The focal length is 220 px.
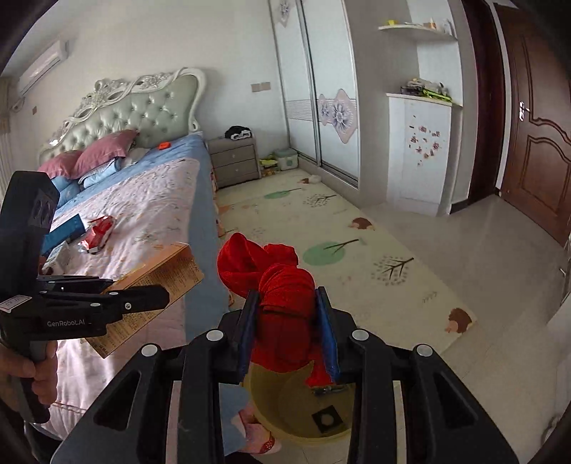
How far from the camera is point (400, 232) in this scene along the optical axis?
1103 millimetres

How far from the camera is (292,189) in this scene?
166.9 centimetres

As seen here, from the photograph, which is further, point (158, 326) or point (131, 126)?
point (131, 126)

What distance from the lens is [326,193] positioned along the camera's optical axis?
154.7 centimetres

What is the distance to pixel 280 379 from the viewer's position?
54.3 centimetres

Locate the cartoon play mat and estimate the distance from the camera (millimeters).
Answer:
[357,257], 985 millimeters

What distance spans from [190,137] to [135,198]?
4.456 ft

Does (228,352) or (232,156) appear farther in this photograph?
(232,156)

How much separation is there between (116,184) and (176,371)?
3.465 feet

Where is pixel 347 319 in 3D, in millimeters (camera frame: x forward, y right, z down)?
(89, 27, 35)

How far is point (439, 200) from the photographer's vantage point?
43.39 inches

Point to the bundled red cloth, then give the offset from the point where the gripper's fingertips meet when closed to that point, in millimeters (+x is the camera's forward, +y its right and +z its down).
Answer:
(282, 286), offset (-19, -2, -13)

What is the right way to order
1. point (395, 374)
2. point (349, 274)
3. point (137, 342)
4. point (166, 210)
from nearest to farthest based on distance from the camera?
1. point (395, 374)
2. point (137, 342)
3. point (166, 210)
4. point (349, 274)

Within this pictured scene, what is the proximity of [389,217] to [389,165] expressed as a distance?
0.34m

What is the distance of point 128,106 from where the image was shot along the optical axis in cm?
136.7

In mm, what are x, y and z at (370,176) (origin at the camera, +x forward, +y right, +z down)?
(1258, 541, -400)

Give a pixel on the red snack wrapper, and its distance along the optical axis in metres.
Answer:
[100,230], 0.334 metres

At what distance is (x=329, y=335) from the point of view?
0.08 meters

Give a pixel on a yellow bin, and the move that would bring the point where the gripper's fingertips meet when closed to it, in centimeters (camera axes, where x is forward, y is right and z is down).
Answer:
(296, 403), offset (37.5, 3.5, 43.6)

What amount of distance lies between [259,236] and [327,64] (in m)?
1.24

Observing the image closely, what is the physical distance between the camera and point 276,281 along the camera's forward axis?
0.374 ft
